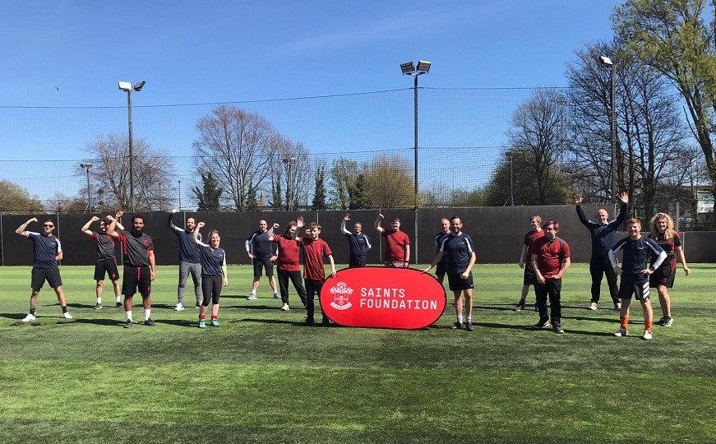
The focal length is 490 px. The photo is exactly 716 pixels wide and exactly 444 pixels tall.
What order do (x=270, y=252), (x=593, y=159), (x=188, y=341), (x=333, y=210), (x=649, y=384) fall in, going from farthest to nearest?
1. (x=593, y=159)
2. (x=333, y=210)
3. (x=270, y=252)
4. (x=188, y=341)
5. (x=649, y=384)

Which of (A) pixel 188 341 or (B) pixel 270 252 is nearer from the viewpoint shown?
(A) pixel 188 341

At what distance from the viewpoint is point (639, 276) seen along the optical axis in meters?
7.20

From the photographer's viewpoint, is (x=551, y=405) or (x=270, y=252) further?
(x=270, y=252)

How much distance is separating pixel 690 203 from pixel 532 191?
31.5 feet

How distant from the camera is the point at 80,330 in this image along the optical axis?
8.48m

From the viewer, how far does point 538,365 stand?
236 inches

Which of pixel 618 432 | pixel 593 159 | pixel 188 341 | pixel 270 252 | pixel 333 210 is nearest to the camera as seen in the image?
pixel 618 432

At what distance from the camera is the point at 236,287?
1473cm

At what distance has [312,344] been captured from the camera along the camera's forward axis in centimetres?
722

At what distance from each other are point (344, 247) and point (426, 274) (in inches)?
566

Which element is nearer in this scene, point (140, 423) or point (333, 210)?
point (140, 423)

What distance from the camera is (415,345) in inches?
276

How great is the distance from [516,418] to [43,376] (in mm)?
5371

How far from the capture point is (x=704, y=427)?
4.13 m

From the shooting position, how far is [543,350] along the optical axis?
22.1 feet

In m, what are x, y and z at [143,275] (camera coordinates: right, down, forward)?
(-3.77, 0.95, 8.58)

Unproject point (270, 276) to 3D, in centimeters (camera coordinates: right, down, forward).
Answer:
(-216, 134, 1201)

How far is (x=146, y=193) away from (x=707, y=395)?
97.8 feet

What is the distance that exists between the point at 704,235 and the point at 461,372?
73.2ft

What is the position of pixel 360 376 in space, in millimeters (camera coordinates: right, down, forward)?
(28, 1772, 5582)

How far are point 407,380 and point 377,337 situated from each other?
2147 millimetres

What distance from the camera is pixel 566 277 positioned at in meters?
15.8
